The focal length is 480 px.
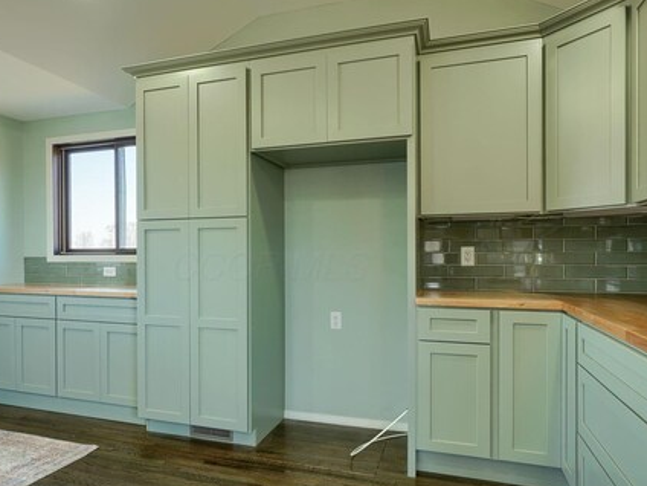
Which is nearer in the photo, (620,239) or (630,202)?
(630,202)

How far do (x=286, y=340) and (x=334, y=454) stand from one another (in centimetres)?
87

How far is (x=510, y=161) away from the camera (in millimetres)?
2734

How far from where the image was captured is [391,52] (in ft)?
8.66

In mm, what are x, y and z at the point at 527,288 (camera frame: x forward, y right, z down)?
(3009, 1195, 275)

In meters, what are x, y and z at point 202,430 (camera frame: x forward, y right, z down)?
(2.95, -0.78, 1.20)

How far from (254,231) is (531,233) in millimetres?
1659

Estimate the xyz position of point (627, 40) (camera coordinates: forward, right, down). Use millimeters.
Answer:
(2412, 1369, -915)

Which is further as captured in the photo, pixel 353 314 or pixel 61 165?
pixel 61 165

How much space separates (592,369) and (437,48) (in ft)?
5.96

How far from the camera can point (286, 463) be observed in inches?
104

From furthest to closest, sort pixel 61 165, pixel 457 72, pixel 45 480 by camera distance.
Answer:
pixel 61 165
pixel 457 72
pixel 45 480

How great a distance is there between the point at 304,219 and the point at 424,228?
31.5 inches

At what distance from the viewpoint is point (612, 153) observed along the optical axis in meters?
2.45

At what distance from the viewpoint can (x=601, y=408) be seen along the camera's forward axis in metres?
1.90

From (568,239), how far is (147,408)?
280cm

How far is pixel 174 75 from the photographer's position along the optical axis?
117 inches

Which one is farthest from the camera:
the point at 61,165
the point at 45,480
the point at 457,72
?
the point at 61,165

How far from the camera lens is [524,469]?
2515 mm

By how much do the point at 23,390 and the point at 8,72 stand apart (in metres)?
2.32

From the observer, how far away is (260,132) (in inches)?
111

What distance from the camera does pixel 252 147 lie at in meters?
2.82

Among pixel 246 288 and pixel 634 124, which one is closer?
pixel 634 124
